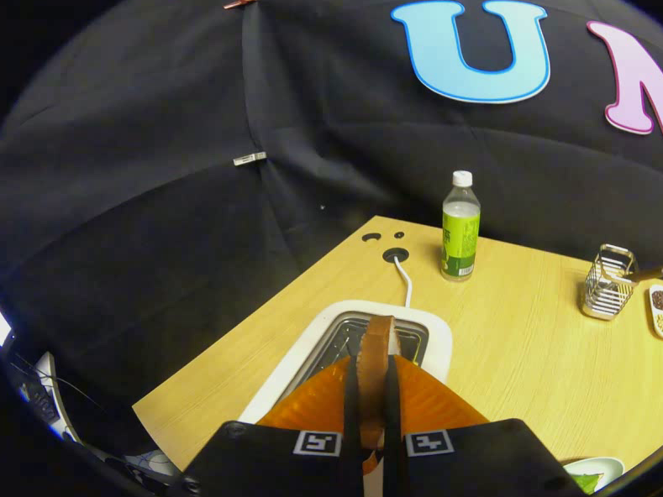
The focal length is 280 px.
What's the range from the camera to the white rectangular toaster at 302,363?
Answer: approx. 0.192 metres
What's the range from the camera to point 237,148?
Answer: approx. 0.737 metres
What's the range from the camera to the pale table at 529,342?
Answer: approx. 0.300 metres
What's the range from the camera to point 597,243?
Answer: approx. 0.384 metres
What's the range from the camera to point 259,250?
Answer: approx. 0.862 metres
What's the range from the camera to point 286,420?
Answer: approx. 0.082 metres
